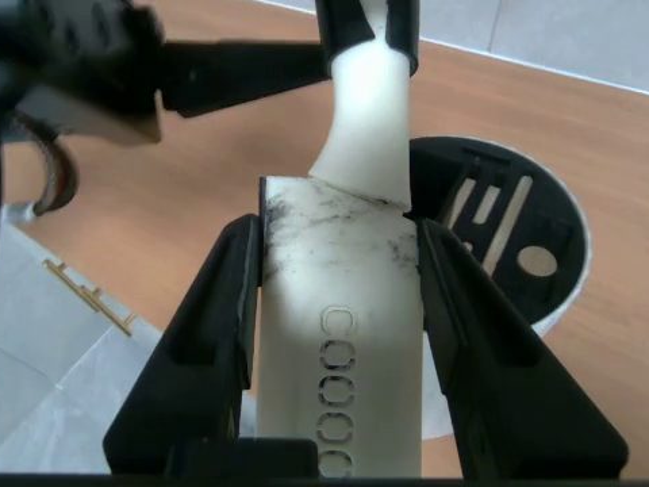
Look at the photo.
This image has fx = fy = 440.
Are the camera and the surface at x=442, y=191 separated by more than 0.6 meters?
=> no
